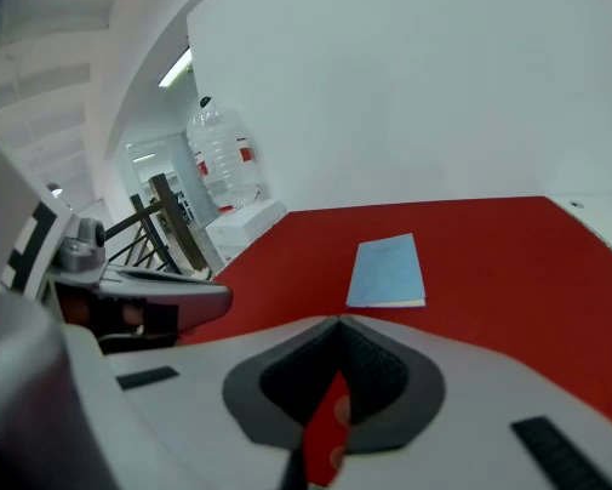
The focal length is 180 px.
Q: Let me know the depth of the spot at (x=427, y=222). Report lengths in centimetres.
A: 50.1
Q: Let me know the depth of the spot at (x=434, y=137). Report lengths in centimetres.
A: 47.9
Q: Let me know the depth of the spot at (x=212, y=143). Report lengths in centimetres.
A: 67.6
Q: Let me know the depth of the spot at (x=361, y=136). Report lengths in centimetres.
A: 59.9
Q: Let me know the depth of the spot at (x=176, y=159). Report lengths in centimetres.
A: 393.8
